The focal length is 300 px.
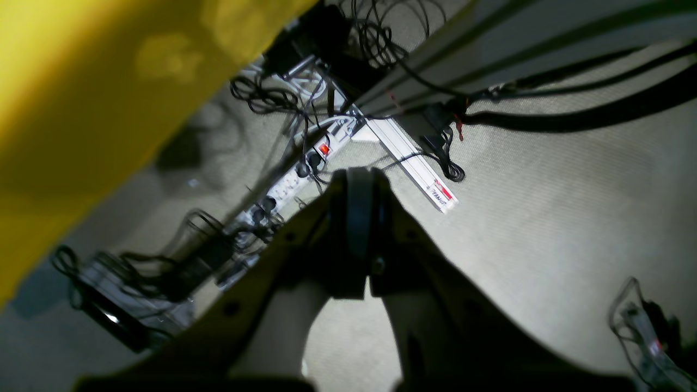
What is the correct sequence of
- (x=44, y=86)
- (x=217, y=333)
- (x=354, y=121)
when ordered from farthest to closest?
1. (x=354, y=121)
2. (x=44, y=86)
3. (x=217, y=333)

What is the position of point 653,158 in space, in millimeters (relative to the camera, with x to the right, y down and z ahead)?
(1059, -144, 1030)

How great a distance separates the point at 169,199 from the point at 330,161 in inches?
19.38

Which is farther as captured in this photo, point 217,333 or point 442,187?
point 442,187

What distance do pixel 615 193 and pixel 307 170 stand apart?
42.62 inches

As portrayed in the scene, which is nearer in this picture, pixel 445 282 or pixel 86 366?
pixel 445 282

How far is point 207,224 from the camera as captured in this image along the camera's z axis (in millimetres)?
905

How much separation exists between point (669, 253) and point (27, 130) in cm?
171.2

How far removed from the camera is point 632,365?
1.249 meters

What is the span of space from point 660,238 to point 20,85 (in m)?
1.644

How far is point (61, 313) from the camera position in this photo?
95.4cm

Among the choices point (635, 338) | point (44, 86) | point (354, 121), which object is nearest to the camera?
point (44, 86)

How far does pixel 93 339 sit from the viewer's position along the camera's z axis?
989 mm

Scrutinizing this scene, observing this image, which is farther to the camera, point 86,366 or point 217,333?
point 86,366

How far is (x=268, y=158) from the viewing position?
868 mm

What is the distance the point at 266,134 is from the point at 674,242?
155.2 cm

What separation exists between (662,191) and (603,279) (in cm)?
38.2

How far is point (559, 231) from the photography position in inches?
41.30

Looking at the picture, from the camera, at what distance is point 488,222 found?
3.313ft

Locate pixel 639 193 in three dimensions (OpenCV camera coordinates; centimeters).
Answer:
(102.9, -2.0, 105.4)

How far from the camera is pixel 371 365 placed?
3.525ft

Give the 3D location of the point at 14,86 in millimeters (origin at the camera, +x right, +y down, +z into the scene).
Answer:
(-129, -43, 109)

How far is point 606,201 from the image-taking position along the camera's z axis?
3.429 feet
